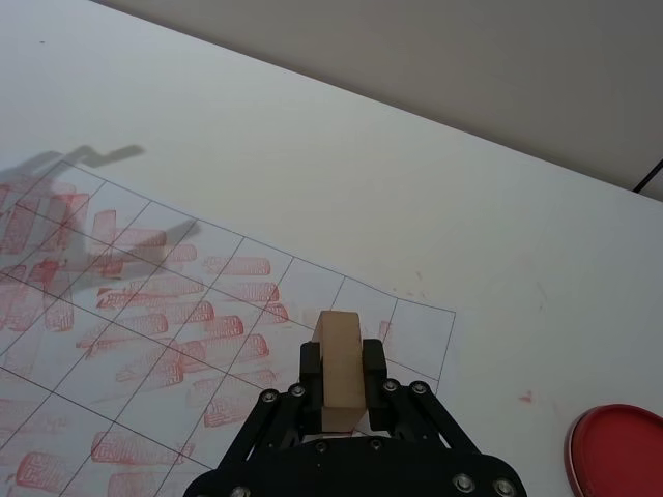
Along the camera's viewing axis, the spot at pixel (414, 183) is 301 millimetres out.
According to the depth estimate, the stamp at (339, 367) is 159 millimetres from the camera.
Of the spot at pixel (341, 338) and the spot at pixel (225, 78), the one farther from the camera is the spot at pixel (225, 78).
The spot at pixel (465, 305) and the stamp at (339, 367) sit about 118 millimetres from each other.
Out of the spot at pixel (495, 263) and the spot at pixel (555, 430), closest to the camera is the spot at pixel (555, 430).
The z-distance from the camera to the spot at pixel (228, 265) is 239 millimetres.
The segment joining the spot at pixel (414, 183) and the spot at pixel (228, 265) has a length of 149 millimetres.
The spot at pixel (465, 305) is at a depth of 246 millimetres.
